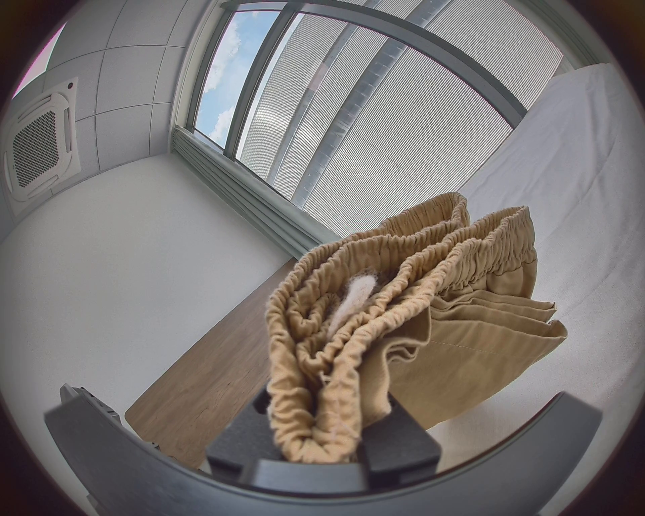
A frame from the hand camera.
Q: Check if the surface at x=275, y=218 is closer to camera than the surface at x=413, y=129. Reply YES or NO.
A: NO.
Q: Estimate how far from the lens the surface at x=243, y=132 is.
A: 1.21 m.
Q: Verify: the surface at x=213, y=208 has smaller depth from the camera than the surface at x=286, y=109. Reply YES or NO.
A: NO.
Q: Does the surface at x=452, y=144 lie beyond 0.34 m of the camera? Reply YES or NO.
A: YES.
